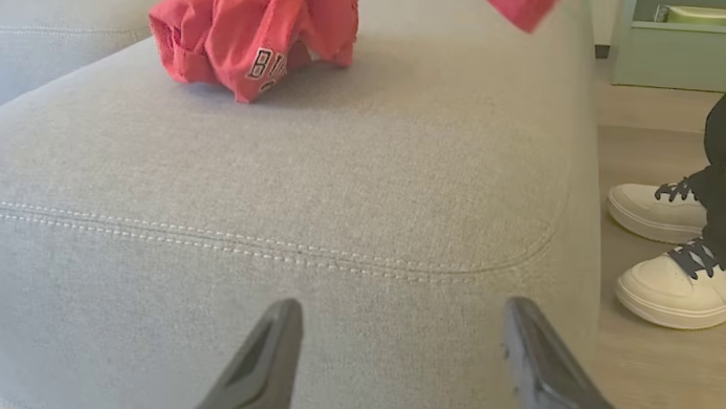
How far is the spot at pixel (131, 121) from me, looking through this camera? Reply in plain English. In this image, the depth of the spot at pixel (131, 121) is roughly 41.2 centimetres.
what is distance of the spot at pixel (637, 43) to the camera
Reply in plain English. The spot at pixel (637, 43) lies at roughly 136.8 centimetres from the camera.
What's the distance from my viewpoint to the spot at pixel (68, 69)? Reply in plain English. The camera is separated from the spot at pixel (68, 69) by 82.8 centimetres.
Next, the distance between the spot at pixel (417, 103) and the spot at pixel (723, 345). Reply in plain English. The distance separating the spot at pixel (417, 103) and the spot at pixel (723, 345) is roughly 56.7 centimetres.
